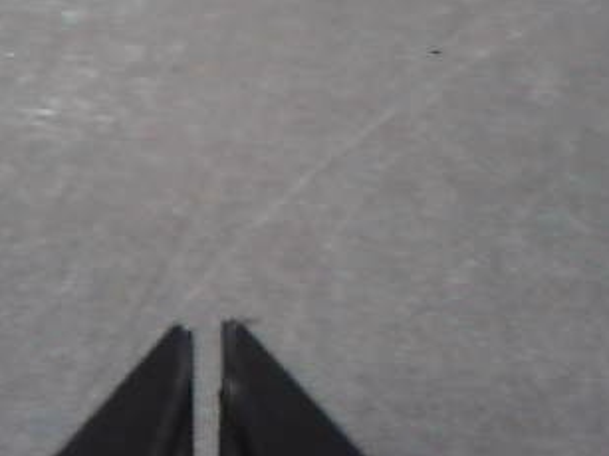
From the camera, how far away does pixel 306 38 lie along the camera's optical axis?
0.453 metres

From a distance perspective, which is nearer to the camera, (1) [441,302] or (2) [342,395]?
(2) [342,395]

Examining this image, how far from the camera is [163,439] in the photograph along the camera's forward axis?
9.2 centimetres

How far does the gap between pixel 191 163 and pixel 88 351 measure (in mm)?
106

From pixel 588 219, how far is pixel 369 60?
5.36 inches

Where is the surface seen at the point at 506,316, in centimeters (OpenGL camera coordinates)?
(6.6, -2.8, -31.0)

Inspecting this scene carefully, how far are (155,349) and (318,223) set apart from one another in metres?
0.223

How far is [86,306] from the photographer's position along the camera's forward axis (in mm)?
291

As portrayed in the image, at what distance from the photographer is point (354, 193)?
0.354 m

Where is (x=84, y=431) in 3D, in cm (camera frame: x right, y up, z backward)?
(-2.3, -2.1, -9.4)

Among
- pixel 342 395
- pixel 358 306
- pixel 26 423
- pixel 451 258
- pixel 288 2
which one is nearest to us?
pixel 26 423

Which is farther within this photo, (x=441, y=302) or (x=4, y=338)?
(x=441, y=302)

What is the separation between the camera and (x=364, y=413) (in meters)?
0.271

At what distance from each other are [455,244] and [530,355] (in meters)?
0.054

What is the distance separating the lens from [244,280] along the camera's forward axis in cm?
30.9

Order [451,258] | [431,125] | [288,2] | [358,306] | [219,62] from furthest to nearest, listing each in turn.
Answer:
[288,2]
[219,62]
[431,125]
[451,258]
[358,306]

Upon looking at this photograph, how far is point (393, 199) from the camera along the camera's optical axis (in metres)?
0.353

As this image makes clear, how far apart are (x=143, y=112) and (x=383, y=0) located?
0.177m

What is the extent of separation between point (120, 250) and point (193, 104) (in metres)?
0.104

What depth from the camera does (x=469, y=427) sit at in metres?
0.273

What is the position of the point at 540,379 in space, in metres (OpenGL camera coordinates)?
(0.071, -0.045, -0.290)

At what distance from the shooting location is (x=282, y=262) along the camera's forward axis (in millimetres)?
318
